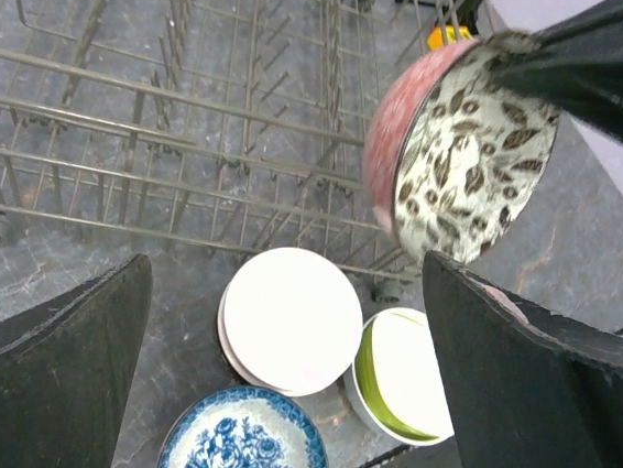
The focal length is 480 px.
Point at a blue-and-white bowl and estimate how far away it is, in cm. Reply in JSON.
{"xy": [243, 428], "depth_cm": 36.5}
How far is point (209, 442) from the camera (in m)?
0.354
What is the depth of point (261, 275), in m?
0.376
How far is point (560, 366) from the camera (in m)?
0.073
